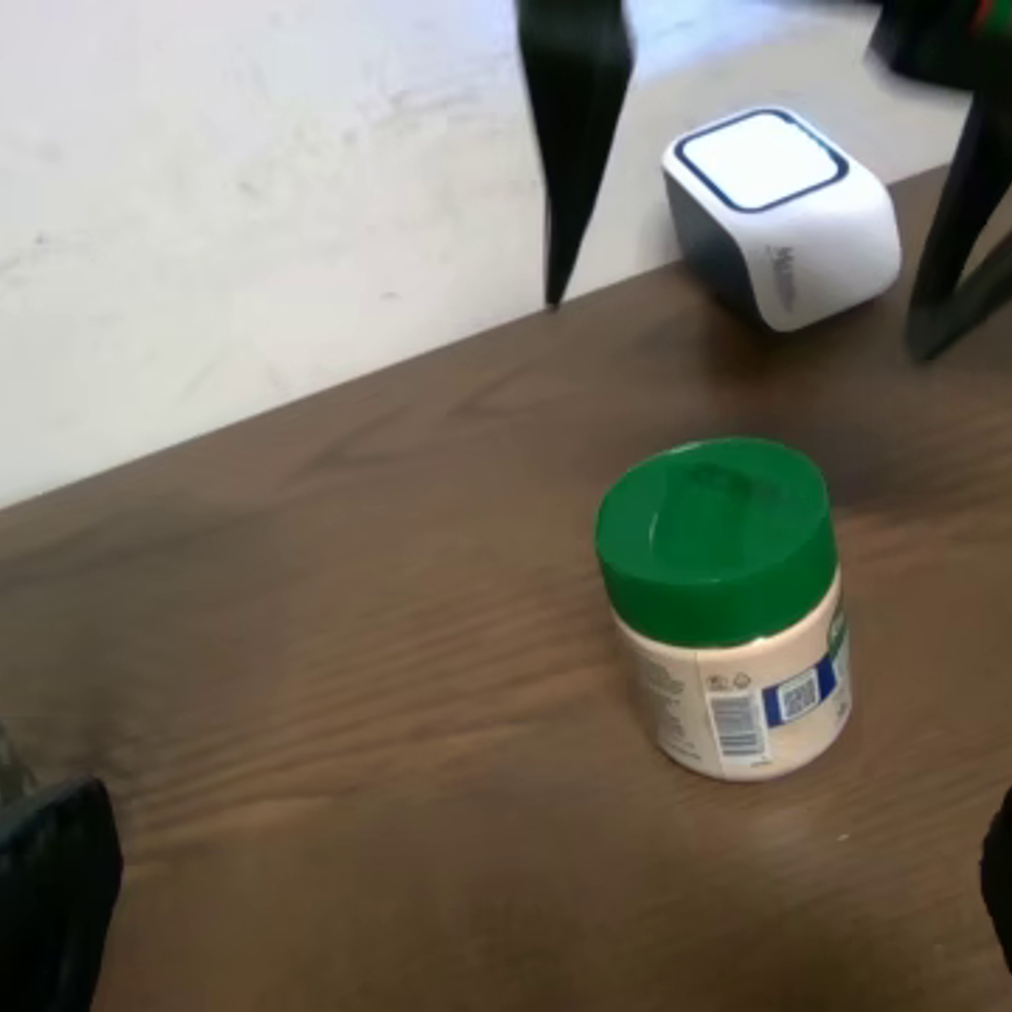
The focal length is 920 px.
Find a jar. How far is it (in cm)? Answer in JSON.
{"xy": [715, 543], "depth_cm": 24.4}
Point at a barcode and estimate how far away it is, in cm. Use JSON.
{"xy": [735, 706], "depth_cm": 25.6}
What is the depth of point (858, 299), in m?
0.496
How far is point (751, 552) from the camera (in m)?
0.238
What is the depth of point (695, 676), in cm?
25.2
